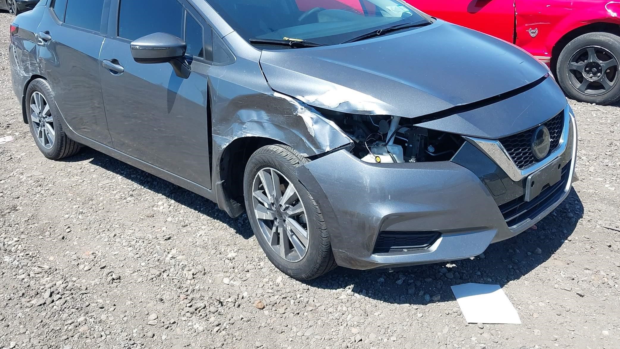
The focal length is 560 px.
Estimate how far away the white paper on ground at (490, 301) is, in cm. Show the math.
Edge pixels: (451, 286), (520, 322)
Physical size ~ 41.4 cm
Size in pixels = sqrt((520 - 451)**2 + (322 - 286)**2) = 78 px
Distance from the camera = focal length * physical size / size in pixels = 560 * 41.4 / 78 = 297.2 cm
